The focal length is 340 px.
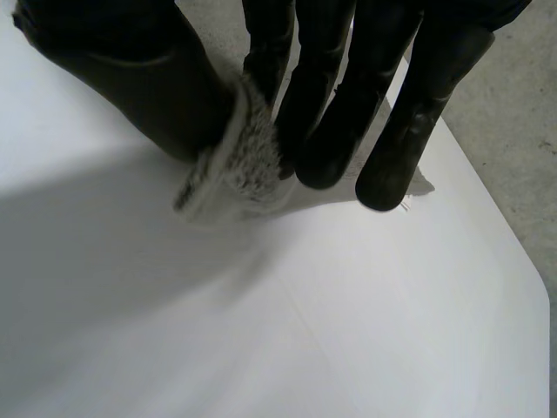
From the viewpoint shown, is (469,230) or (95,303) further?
(469,230)

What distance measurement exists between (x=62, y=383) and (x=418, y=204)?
36.8 centimetres

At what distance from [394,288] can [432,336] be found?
0.189 feet

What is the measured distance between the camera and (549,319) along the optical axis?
0.54m

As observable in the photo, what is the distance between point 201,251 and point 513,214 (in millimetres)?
622

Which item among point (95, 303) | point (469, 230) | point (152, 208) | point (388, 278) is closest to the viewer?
point (95, 303)

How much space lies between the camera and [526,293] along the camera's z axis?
51.8 centimetres

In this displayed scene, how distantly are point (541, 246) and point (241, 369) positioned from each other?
0.64 m

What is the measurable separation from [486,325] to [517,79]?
0.40 metres

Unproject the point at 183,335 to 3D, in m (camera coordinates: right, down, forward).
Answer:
(-0.043, 0.060, 0.159)

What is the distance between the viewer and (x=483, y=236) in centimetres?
49.4

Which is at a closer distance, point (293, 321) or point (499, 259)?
point (293, 321)

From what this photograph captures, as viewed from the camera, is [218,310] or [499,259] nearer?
[218,310]

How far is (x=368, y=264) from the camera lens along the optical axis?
0.28m

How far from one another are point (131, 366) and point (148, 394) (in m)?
0.01

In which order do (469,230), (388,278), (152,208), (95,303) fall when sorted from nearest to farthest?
(95,303)
(152,208)
(388,278)
(469,230)

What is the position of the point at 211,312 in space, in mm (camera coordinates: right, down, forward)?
(-33, 54, 173)

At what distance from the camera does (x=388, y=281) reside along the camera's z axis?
0.947 feet

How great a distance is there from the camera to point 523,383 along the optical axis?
384mm

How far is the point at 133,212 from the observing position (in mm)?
168

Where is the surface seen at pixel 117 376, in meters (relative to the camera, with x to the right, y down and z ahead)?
(-0.063, 0.068, 0.136)

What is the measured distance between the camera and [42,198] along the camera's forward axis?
0.477 ft

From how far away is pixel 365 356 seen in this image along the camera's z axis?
0.766 ft
